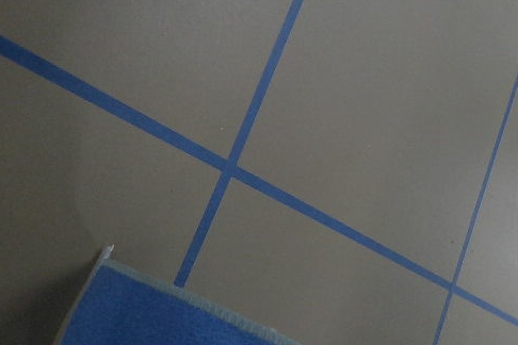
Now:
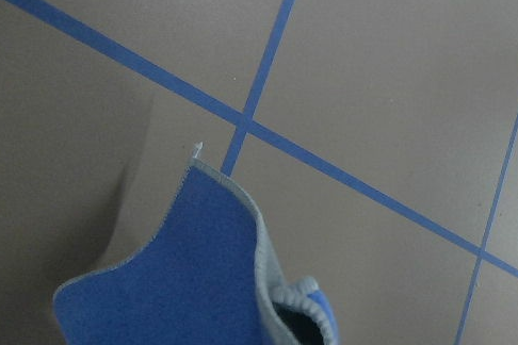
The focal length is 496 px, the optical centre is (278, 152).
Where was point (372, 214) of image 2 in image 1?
[347, 251]
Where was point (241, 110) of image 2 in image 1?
[227, 156]
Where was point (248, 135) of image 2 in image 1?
[233, 180]
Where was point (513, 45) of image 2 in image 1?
[488, 92]
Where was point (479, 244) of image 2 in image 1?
[450, 279]
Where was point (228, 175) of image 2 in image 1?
[212, 216]
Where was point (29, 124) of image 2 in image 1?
[34, 172]
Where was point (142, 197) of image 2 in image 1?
[132, 237]
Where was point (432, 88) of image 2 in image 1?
[408, 134]
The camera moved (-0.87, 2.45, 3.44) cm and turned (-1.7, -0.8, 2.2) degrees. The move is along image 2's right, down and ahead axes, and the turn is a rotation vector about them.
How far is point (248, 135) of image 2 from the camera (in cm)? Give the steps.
Match in image 1: (233, 180)
Lens distortion: small
Corrected for the turn = (233, 180) rotated by (1.7, 0.8, -2.2) degrees = (241, 167)
Parallax in y = 167 - 135 = 32 px
Pixels from centre = 167 - 152 = 15 px
Depth = (focal length · move down - pixels from centre · move ahead) / parallax = (496 · 2.45 - 15 · 3.44) / 32 = (1215.2 - 51.6) / 32 = 1163.6 / 32 = 36.4 cm
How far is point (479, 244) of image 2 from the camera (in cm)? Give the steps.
Match in image 1: (450, 279)
Lens distortion: small
Corrected for the turn = (450, 279) rotated by (1.7, 0.8, -2.2) degrees = (461, 257)
Parallax in x = 461 - 479 = -18 px
Pixels from centre = 461 - 278 = 183 px
Depth = (focal length · move right - pixels from centre · move ahead) / parallax = (496 · (-0.87) - 183 · 3.44) / (-18) = (-431.52 - 629.52) / (-18) = -1061.04 / (-18) = 58.9 cm
